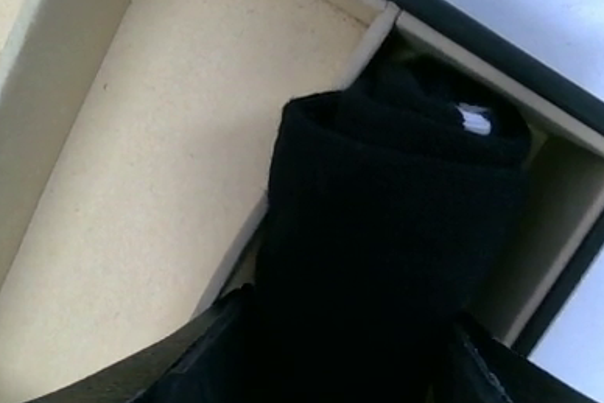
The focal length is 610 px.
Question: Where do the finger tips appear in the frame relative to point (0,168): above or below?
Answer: The finger tips appear below point (0,168) in the frame.

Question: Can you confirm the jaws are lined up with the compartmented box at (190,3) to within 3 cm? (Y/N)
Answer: N

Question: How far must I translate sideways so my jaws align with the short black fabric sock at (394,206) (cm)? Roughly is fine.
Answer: Roughly 1 cm right.

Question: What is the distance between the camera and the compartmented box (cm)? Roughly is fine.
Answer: Roughly 15 cm from the viewpoint.

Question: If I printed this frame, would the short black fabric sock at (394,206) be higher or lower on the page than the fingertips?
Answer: In the frame, the short black fabric sock at (394,206) appears higher than the fingertips.

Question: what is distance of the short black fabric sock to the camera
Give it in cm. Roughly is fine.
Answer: Maybe 11 cm.

